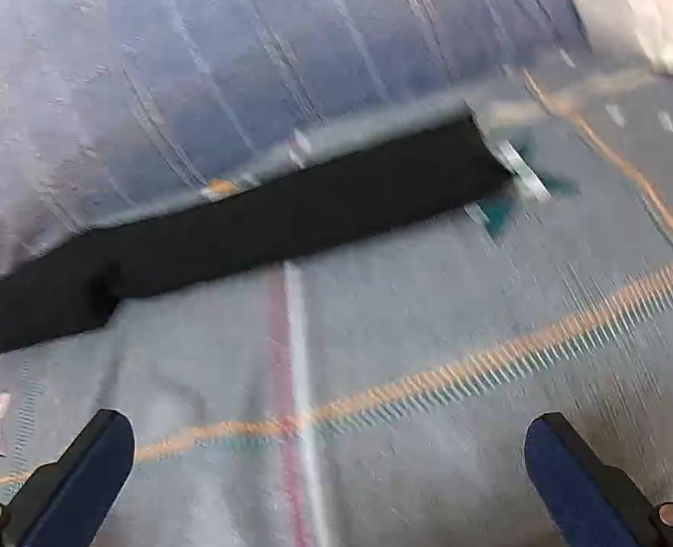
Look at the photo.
1. whats closer to the camera pixel column 602, row 354 or pixel column 625, row 45
Options: pixel column 602, row 354 | pixel column 625, row 45
pixel column 602, row 354
2. Estimate the camera's range to pixel column 260, row 505.
Options: 42.0 centimetres | 9.0 centimetres | 90.4 centimetres | 19.5 centimetres
19.5 centimetres
3. What depth would a depth sensor at the camera report for pixel column 452, row 158?
Options: 56.5 centimetres | 30.9 centimetres
30.9 centimetres
